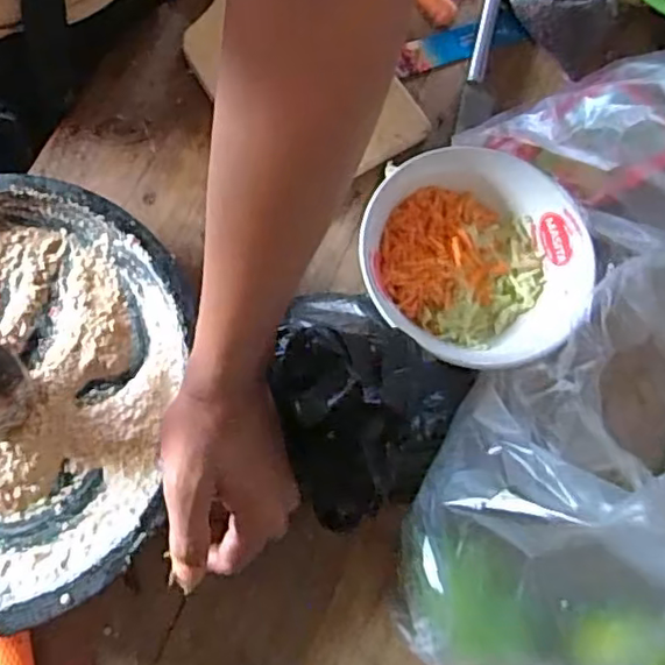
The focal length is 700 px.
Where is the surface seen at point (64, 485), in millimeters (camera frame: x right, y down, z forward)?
(-180, 97, 457)

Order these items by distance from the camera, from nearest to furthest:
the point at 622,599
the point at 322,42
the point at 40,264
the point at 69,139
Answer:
the point at 322,42 < the point at 622,599 < the point at 40,264 < the point at 69,139

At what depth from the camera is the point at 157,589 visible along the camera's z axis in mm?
488

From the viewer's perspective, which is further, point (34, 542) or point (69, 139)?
point (69, 139)

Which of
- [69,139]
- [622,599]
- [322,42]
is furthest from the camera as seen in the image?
[69,139]

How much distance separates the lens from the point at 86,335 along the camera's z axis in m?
0.466

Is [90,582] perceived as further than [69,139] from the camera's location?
No

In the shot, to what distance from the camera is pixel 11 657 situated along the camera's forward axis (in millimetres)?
446

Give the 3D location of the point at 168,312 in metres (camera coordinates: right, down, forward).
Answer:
(-0.117, -0.016, 0.472)

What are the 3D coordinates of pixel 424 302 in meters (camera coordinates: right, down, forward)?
(0.059, -0.026, 0.510)

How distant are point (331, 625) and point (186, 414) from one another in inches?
7.27

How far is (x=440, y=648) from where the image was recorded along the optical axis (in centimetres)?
44.5

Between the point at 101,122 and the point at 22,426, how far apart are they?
0.251 metres

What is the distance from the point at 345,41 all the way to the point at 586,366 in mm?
267

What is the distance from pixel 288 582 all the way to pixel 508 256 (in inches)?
10.83

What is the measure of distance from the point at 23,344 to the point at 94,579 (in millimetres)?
159

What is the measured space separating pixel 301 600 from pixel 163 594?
9.2cm

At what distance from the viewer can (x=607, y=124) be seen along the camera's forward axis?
0.531 m

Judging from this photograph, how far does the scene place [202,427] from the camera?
40.3cm

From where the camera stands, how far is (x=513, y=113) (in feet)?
1.802

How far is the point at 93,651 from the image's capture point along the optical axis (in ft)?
1.553

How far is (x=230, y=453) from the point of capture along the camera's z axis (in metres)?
0.406
